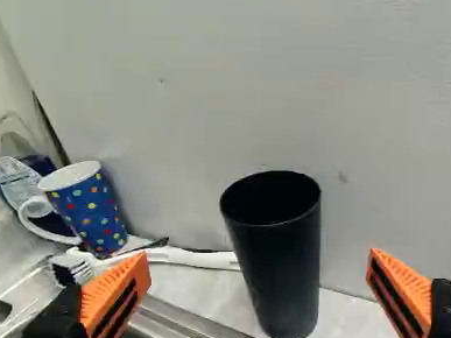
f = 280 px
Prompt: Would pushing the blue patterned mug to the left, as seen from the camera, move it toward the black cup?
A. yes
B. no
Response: B

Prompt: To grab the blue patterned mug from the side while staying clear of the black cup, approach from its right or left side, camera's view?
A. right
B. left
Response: B

